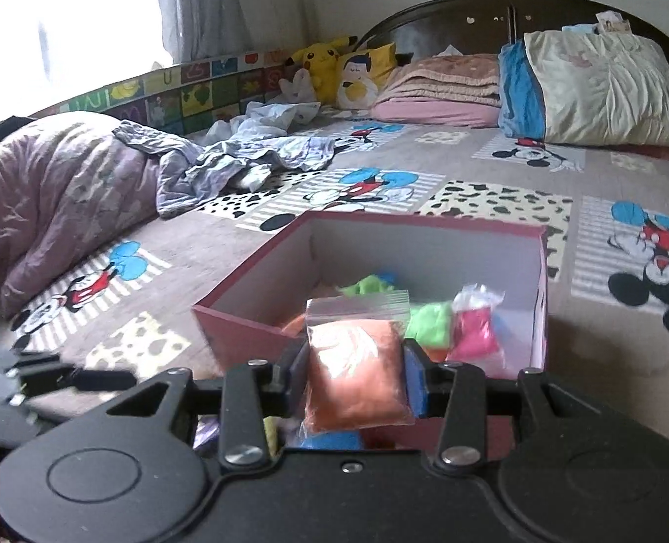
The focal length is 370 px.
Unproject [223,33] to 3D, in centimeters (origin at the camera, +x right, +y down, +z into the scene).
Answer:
(-53.8, -111.3, 140.6)

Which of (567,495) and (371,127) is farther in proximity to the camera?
(371,127)

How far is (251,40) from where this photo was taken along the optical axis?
5.166ft

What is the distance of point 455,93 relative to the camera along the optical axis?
115.6cm

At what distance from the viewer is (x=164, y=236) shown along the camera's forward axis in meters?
0.718

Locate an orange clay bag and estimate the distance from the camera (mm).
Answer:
(354, 374), 118 mm

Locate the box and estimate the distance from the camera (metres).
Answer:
(248, 325), 0.263 metres

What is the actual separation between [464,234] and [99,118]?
1118 mm

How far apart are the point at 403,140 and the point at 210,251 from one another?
698 mm

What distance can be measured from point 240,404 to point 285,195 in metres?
0.747

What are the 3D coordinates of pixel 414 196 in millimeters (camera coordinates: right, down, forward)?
(152, -143, 677)

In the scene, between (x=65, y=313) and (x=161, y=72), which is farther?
(x=161, y=72)

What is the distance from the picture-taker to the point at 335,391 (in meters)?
0.116

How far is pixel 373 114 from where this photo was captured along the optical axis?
53.85 inches

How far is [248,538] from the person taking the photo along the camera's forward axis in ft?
0.129

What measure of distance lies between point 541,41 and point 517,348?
1.235 m

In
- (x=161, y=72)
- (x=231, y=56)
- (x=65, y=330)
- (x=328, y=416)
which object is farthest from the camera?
(x=231, y=56)

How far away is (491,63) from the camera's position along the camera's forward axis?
44.47 inches

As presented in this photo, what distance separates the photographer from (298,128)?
1451 millimetres
